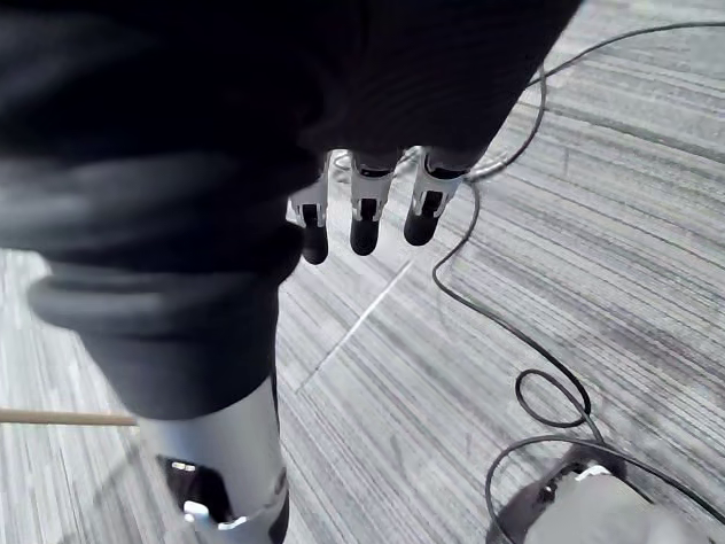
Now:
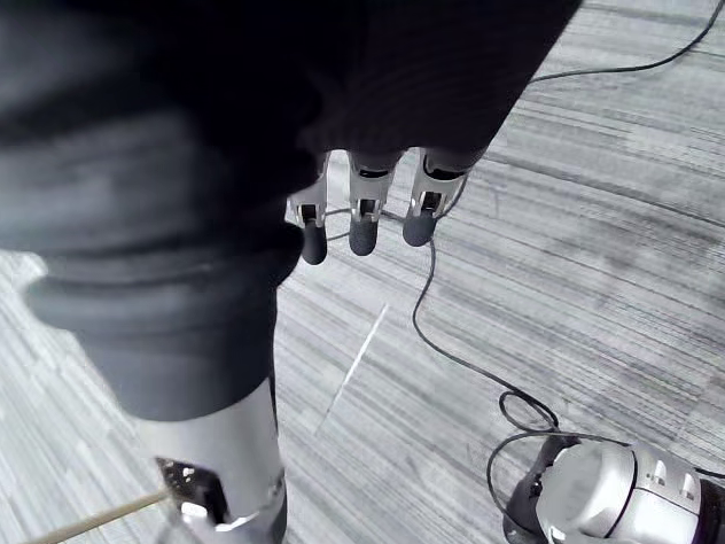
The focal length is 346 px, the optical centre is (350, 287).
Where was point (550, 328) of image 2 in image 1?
[605, 310]
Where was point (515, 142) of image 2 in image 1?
[600, 99]
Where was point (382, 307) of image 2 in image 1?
[405, 264]
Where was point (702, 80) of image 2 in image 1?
out of view
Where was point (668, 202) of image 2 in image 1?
out of view
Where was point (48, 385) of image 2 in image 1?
hidden
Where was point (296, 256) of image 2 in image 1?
on the gripper
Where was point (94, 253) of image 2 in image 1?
on the gripper
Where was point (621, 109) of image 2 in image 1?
out of view
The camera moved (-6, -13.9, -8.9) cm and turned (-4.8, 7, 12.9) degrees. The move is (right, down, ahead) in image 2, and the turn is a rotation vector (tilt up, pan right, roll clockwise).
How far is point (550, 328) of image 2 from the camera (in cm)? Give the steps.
Match in image 1: (605, 310)
Lens distortion: small
With the camera's turn undone = (605, 310) rotated by (4.8, -7, -12.9) degrees = (542, 232)
Parallax in y = 232 - 328 = -96 px
Pixels from centre = 232 - 287 = -55 px
Depth = (focal length · move down - pixels from centre · move ahead) / parallax = (346 · (-13.9) - (-55) · (-8.9)) / (-96) = (-4809.4 - 489.5) / (-96) = -5298.9 / (-96) = 55.2 cm
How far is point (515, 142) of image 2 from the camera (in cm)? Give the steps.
Match in image 1: (600, 99)
Lens distortion: small
With the camera's turn undone = (600, 99) rotated by (4.8, -7, -12.9) degrees = (503, 28)
Parallax in y = 28 - 142 = -114 px
Pixels from centre = 28 - 287 = -259 px
Depth = (focal length · move down - pixels from centre · move ahead) / parallax = (346 · (-13.9) - (-259) · (-8.9)) / (-114) = (-4809.4 - 2305.1) / (-114) = -7114.5 / (-114) = 62.4 cm
